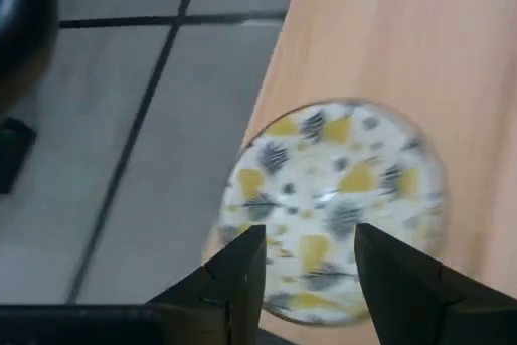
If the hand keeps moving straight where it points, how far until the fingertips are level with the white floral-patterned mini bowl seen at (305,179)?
Roughly 11.6cm ahead of the tips.
